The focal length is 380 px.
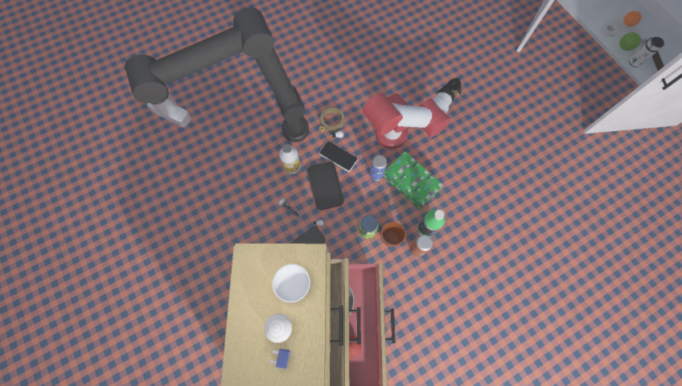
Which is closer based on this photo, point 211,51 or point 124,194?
point 211,51

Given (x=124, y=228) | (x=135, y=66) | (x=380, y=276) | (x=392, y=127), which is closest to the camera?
(x=135, y=66)

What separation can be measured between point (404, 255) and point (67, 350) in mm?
1186

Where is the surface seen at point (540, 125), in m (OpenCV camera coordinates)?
(0.823, -0.281, 1.587)

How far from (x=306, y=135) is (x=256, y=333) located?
824 mm

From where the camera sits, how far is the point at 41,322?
4.292 feet

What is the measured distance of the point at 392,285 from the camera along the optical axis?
136.5cm

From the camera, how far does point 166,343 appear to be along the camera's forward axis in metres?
1.291

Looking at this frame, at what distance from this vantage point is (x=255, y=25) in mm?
969

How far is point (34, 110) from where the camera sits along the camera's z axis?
1.577 m

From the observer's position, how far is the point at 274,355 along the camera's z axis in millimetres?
949

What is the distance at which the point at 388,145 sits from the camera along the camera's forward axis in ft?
4.957

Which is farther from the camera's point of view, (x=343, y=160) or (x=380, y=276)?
(x=343, y=160)

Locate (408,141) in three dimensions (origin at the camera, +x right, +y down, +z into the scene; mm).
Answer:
(272, -207, 1553)

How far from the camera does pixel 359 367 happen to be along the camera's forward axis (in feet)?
3.872

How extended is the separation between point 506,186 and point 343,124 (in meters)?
0.687

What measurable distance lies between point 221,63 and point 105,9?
62.8 centimetres
